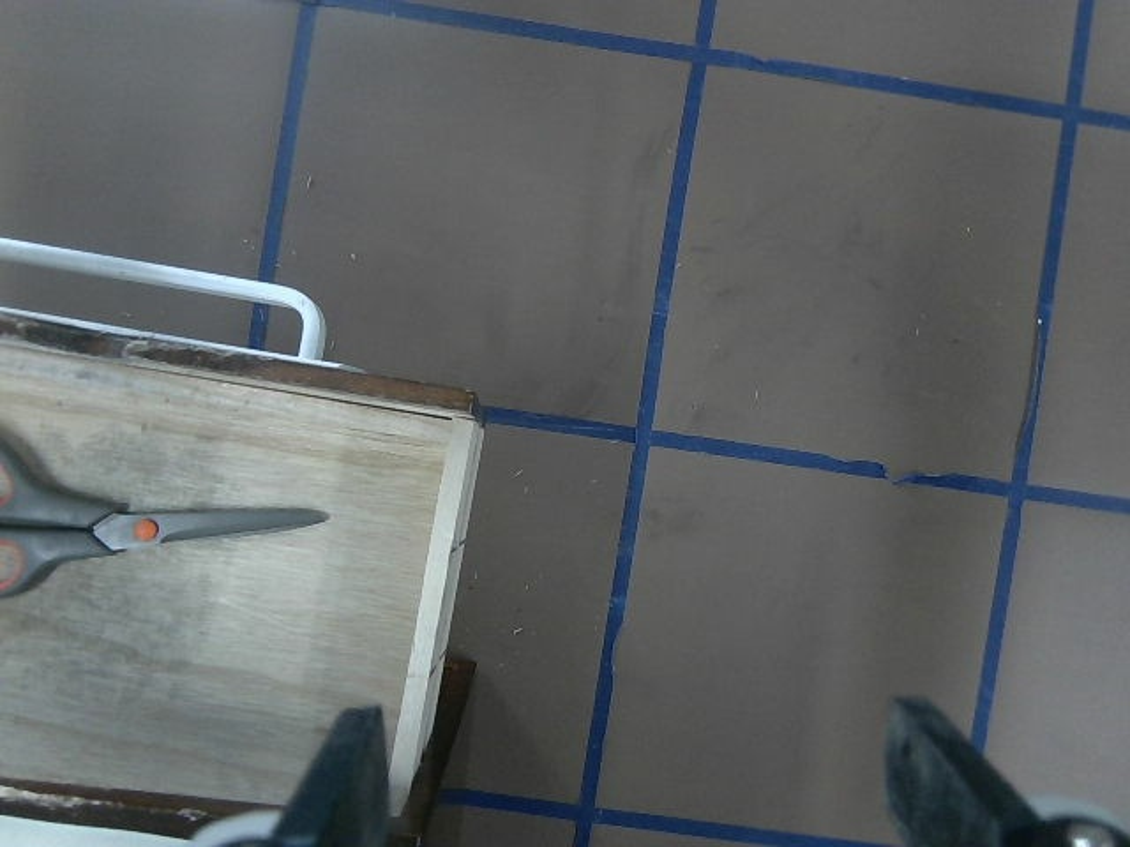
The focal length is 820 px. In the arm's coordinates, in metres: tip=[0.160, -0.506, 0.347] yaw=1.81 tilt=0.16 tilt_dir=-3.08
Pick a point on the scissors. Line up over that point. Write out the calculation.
Scissors: at (53, 524)
Spot straight below the gripper: (579, 547)
Gap right in the image ≈ -0.244 m
Gap up in the image ≈ 0.030 m
Image right, in the arm's axes = (cos(yaw), sin(yaw)) = (cos(1.81), sin(1.81)) = (-0.237, 0.972)
Image up, in the arm's axes = (-sin(yaw), cos(yaw)) = (-0.972, -0.237)
Move = gap right * image right + gap up * image up = -0.244 * (-0.237, 0.972) + 0.030 * (-0.972, -0.237) = (0.029, -0.244) m
New position = tip + move = (0.160, -0.506) + (0.029, -0.244) = (0.189, -0.750) m
Length of the move = sqrt(0.029^2 + (-0.244)^2) = 0.246 m
Lined up to begin with (within 0.02 m)? 0.246 >= 0.02, so no
